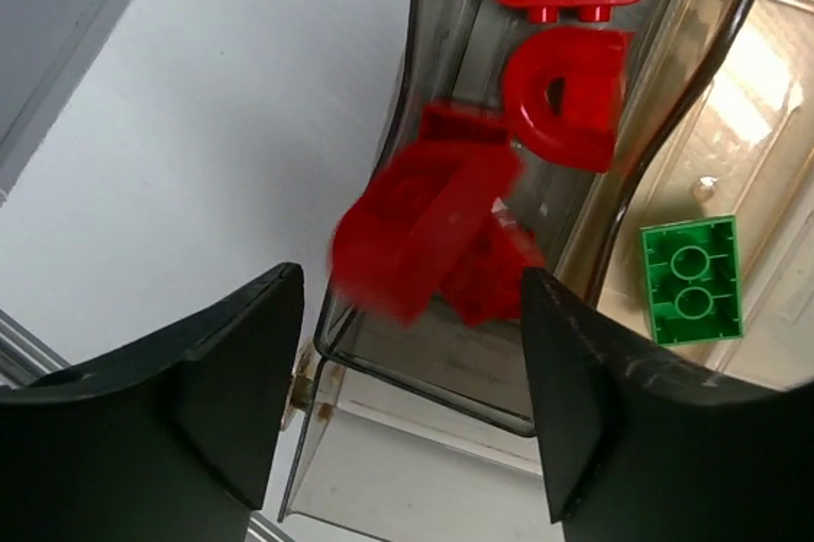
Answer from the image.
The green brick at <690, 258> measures 3 cm across.
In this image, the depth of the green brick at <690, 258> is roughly 21 cm.
